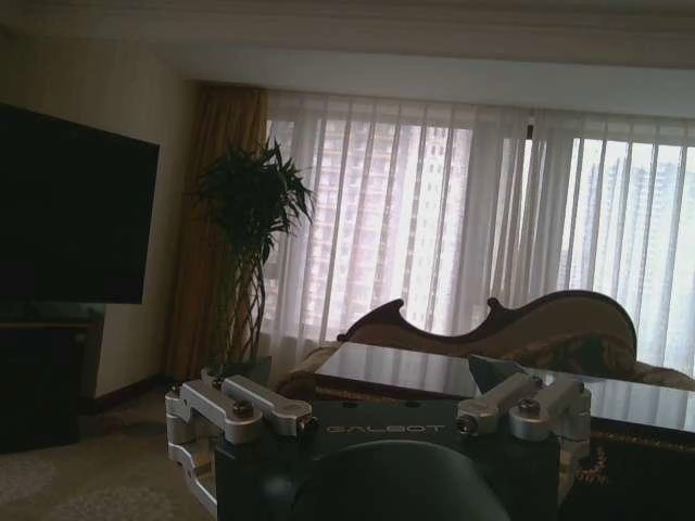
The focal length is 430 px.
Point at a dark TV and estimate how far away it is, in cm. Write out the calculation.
Location: (76, 181)
Endpoints: (77, 300), (79, 125)
Size in pixels = √((79 - 77)² + (300 - 125)²) = 175 px
Real size ≈ 89.4 cm
Distance = focal length · real size / size in pixels = 430 · 89.4 / 175 = 219.7 cm
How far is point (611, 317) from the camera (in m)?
2.33
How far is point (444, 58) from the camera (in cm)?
224.1
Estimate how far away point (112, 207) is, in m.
2.27
